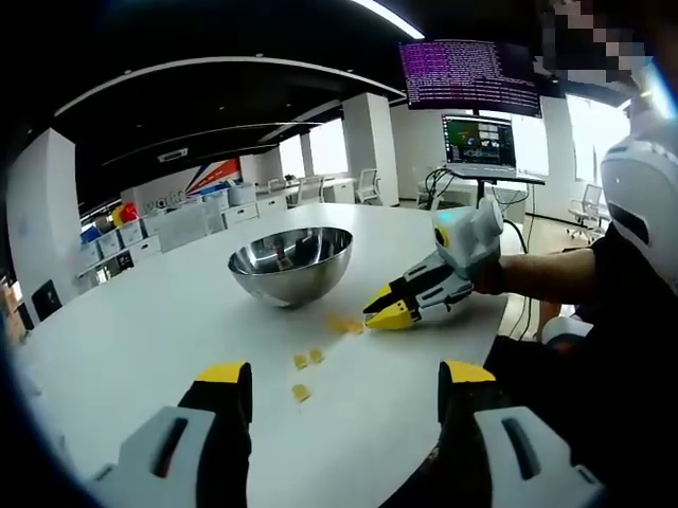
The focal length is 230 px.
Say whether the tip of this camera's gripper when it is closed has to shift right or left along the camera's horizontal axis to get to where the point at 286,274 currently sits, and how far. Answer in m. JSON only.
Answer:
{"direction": "left", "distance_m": 0.069}

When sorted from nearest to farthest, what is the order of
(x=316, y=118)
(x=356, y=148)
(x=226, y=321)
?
1. (x=226, y=321)
2. (x=356, y=148)
3. (x=316, y=118)

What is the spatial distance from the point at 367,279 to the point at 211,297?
0.322 m

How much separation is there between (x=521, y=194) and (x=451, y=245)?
1644 millimetres

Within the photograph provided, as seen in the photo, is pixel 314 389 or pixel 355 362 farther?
pixel 355 362

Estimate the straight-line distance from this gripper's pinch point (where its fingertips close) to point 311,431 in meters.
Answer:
0.108

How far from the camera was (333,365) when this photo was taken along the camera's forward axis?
22.8 cm

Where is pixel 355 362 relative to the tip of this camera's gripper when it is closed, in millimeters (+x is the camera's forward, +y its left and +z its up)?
(105, -12, -65)

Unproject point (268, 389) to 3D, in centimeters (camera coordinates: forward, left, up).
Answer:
(19.8, 8.3, -14.0)

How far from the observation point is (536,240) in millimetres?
2145

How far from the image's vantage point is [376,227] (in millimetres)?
736

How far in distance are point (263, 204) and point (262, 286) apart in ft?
7.965

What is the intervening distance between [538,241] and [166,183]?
378.96 inches

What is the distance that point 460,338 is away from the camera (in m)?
0.233

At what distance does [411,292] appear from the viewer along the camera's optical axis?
282mm

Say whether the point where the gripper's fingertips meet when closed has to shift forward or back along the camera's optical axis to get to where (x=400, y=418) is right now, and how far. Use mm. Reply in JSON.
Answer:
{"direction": "forward", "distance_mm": 31}

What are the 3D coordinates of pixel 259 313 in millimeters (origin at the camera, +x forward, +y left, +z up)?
(340, 143, -91)

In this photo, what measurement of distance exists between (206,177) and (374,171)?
574.6 cm

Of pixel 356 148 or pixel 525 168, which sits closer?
pixel 525 168

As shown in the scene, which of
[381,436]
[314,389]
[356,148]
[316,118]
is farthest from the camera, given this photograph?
[316,118]

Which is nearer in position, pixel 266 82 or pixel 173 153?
pixel 266 82

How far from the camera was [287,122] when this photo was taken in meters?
4.904

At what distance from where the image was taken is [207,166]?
5841mm

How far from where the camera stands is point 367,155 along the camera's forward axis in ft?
12.902

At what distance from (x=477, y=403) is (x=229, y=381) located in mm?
104

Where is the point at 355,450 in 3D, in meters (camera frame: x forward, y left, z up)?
(0.132, -0.007, -0.155)

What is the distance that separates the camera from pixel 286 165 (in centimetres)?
590.3
